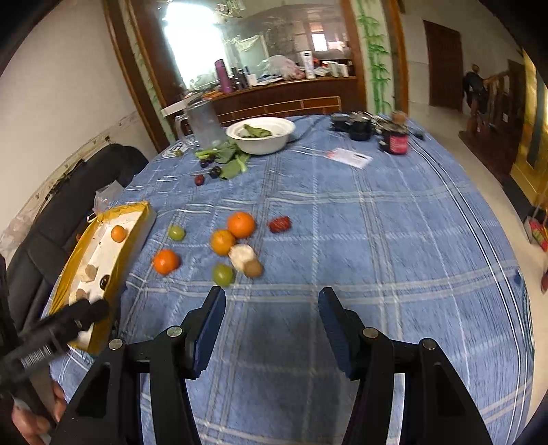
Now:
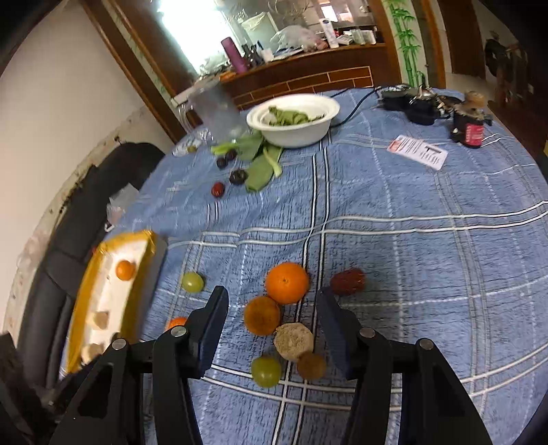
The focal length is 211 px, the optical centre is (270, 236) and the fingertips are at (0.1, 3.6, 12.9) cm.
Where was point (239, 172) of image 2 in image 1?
[216, 168]
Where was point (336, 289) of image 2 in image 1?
[272, 228]
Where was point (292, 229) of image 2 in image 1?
[248, 200]
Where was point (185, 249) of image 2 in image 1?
[173, 214]
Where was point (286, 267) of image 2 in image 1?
[240, 213]
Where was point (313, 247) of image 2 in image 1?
[260, 208]
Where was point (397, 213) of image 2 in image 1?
[320, 191]
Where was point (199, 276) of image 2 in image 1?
[182, 229]
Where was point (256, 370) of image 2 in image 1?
[215, 273]
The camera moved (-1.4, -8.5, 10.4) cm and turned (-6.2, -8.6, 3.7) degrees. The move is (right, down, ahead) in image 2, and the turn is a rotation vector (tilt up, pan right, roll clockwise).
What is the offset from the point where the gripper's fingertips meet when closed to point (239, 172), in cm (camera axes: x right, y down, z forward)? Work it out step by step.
Match in image 1: (216, 168)
Lens distortion: too large to triangulate
Depth ≈ 31.0 cm
Right of the camera ≈ -4.7 cm
Down from the camera ≈ -9.8 cm
From the fingertips = (right, down, depth) - fingertips = (-4.7, -9.8, 31.0) - (0.1, 3.6, 12.9) = (-4.8, -13.4, 18.1) cm
Between the fingers? no
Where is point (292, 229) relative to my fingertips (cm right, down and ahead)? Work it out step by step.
Match in image 1: (248, 200)
Lens distortion: small
Corrected for the turn = (248, 200) rotated by (6.2, 8.6, -3.7) degrees = (277, 177)
Disparity in y = 177 - 229 = -52 px
Pixels from centre = 177 - 236 = -59 px
Depth = (focal length · move down - pixels from centre · move ahead) / disparity = (211 · (-8.5) - (-59) · 10.4) / (-52) = (-1793.5 - (-613.6)) / (-52) = -1179.9 / (-52) = 22.7 cm
Right of the camera = (x - centre x) · depth / focal length = (292 - 270) · 22.7 / 211 = 2.4 cm
Down from the camera = (y - centre y) · depth / focal length = (229 - 236) · 22.7 / 211 = -0.8 cm
From the fingertips = (right, down, depth) - fingertips = (2.4, -0.8, 22.7) - (0.1, 3.6, 12.9) = (2.3, -4.4, 9.8) cm
Between the fingers? no
